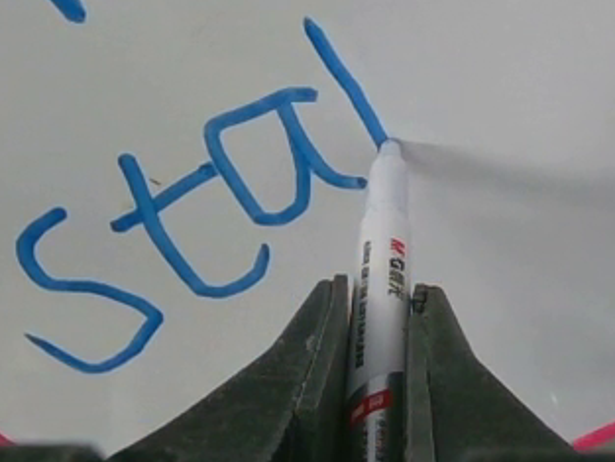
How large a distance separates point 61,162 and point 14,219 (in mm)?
18

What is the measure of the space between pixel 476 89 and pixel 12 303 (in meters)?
0.12

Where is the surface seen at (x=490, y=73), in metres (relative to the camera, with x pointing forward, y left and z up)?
(0.176, -0.039, 0.033)

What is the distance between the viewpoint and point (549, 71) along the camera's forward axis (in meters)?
0.18

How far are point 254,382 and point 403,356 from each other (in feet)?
0.06

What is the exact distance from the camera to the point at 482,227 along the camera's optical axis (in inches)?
7.93

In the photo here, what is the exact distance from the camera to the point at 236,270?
0.20 m

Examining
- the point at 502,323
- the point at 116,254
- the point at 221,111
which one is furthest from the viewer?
the point at 502,323

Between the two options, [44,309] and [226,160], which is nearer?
[226,160]

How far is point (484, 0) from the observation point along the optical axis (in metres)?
0.17

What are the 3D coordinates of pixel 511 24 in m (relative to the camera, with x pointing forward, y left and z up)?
(0.170, -0.042, 0.042)

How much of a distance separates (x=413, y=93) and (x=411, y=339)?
3.24 inches

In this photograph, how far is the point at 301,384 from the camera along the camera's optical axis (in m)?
0.10

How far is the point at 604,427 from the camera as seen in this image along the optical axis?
0.25m

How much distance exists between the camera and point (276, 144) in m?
0.18

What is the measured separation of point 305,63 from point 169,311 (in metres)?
0.07

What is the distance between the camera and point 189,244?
0.653 ft

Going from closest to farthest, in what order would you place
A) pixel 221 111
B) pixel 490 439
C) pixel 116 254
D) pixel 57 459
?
pixel 57 459
pixel 490 439
pixel 221 111
pixel 116 254

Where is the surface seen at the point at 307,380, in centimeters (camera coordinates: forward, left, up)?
(9.6, 0.0, -1.6)

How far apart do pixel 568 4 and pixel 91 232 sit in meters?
0.11

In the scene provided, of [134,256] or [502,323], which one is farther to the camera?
[502,323]

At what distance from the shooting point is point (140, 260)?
20.1 cm

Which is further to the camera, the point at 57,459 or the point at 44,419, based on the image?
the point at 44,419
